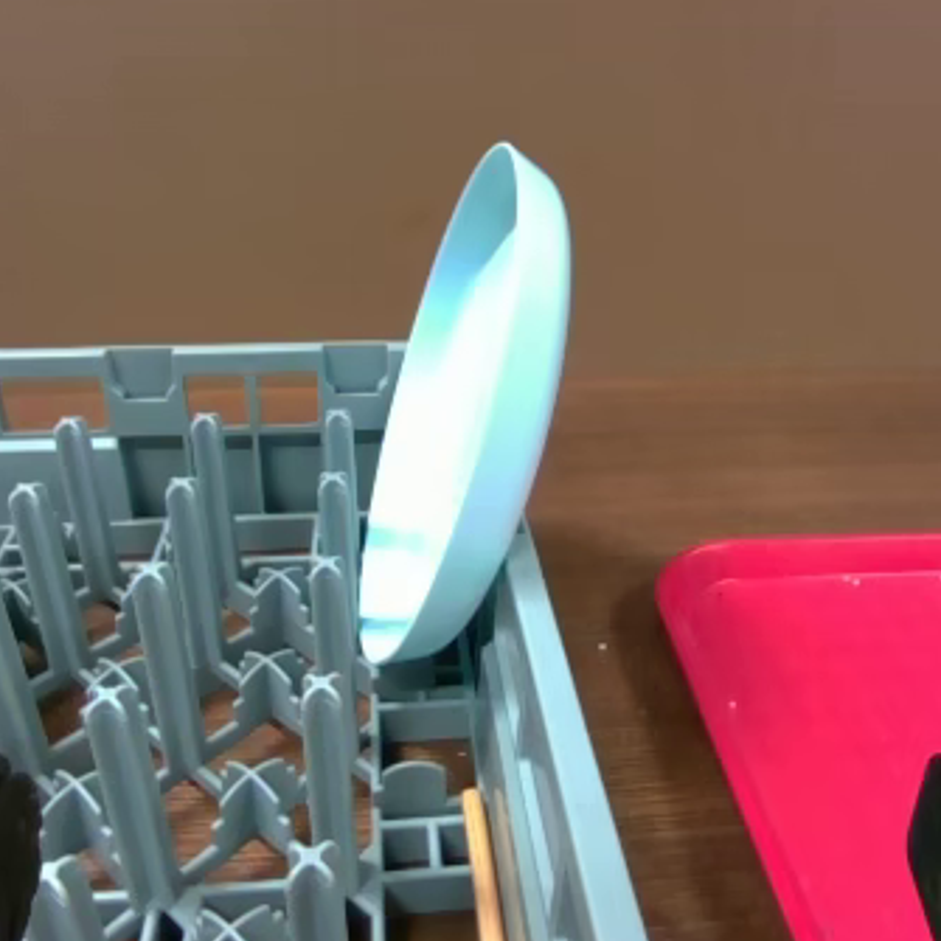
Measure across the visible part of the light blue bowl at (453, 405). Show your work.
Actual size ≈ 14.6 cm
Edge pixels: (410, 655), (533, 165)
Size in pixels = √((533 - 410)² + (655 - 165)²) = 505 px
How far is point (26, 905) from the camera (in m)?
0.094
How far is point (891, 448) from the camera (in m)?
0.552
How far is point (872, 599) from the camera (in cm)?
41.5
